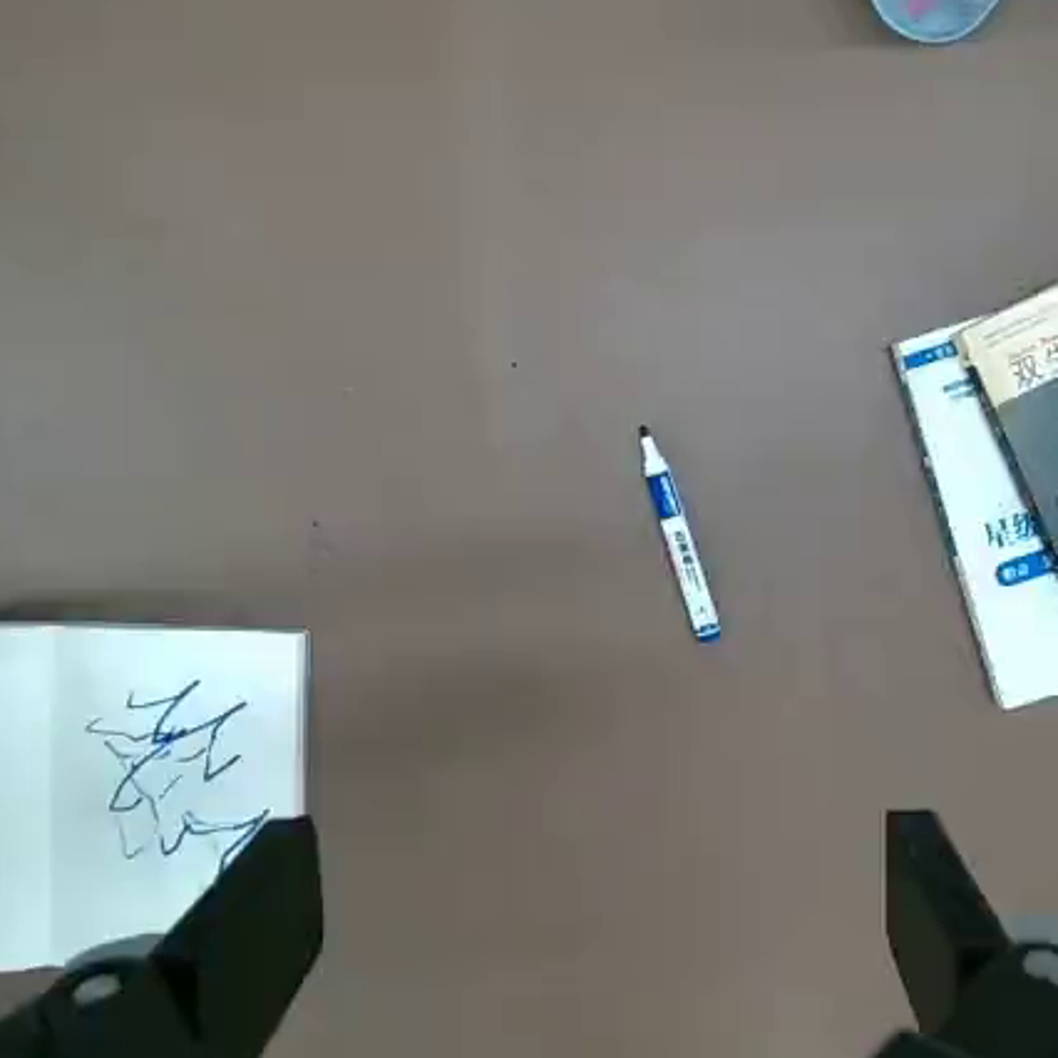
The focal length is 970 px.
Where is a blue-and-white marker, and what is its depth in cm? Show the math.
Position in the image: (664, 490)
Edges: (643, 427), (710, 640)
Size in pixels = √((710 − 643)² + (640 − 427)²) = 223 px
Physical size ≈ 13.6 cm
Distance from the camera = focal length × physical size / size in pixels = 970 × 13.6 / 223 = 59.2 cm
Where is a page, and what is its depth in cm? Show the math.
Position in the image: (177, 723)
Edges: (52, 793), (303, 797)
Size in pixels = √((303 − 52)² + (797 − 793)²) = 251 px
Physical size ≈ 15.0 cm
Distance from the camera = focal length × physical size / size in pixels = 970 × 15.0 / 251 = 58.0 cm
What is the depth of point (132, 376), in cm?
57.8
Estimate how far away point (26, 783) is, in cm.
58.0
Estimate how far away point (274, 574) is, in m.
0.59
